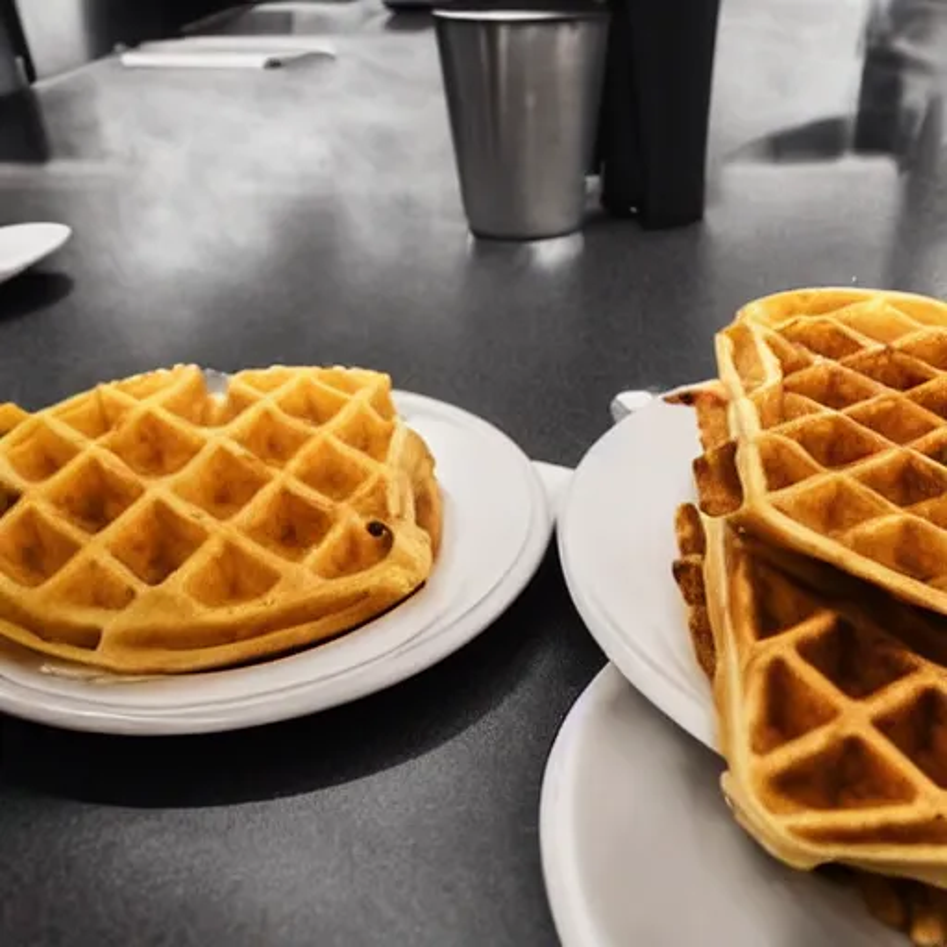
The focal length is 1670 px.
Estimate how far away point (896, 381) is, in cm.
65.9
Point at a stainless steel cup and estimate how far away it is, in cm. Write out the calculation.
Position in the image: (522, 113)
Opposite edges: (518, 10), (526, 239)
Size in the image = √((526 − 518)² + (239 − 10)²) = 229 px
Real size ≈ 12.4 cm
Distance = focal length × real size ÷ size in the image = 1670 × 12.4 ÷ 229 = 90.4 cm
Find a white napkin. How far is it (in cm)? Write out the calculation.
Position in the image: (226, 52)
Opposite edges: (121, 56), (333, 49)
Size in the image = √((333 − 121)² + (56 − 49)²) = 212 px
Real size ≈ 19.1 cm
Distance = focal length × real size ÷ size in the image = 1670 × 19.1 ÷ 212 = 150.5 cm
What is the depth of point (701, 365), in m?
0.816
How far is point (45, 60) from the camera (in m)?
1.589
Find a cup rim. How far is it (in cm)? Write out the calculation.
Position in the image: (516, 13)
Opposite edges: (431, 12), (607, 15)
Size in the image = √((607 − 431)² + (15 − 12)²) = 176 px
Real size ≈ 9.3 cm
Distance = focal length × real size ÷ size in the image = 1670 × 9.3 ÷ 176 = 88.2 cm
